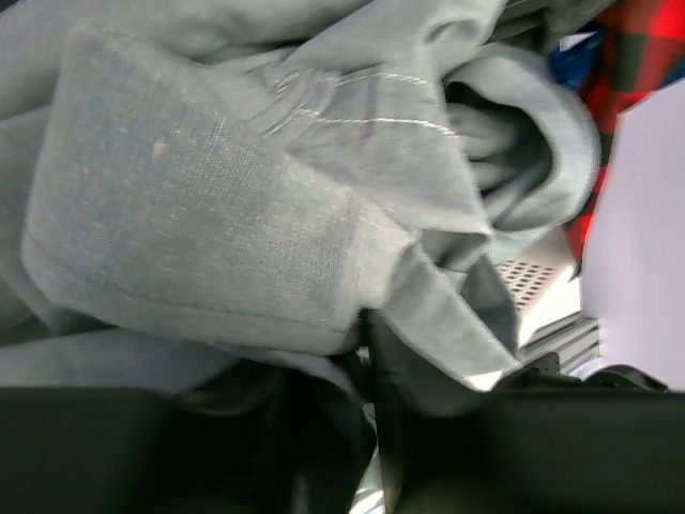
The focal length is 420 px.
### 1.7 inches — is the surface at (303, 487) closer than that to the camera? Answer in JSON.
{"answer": false}

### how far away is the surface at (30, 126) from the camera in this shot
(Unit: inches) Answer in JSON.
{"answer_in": 4.4}

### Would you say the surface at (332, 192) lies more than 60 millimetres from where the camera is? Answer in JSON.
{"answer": true}

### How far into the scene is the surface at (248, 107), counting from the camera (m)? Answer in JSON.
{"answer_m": 0.141}

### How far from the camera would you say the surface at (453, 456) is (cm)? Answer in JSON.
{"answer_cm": 4.2}

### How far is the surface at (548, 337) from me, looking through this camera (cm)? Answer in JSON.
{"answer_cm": 65.1}

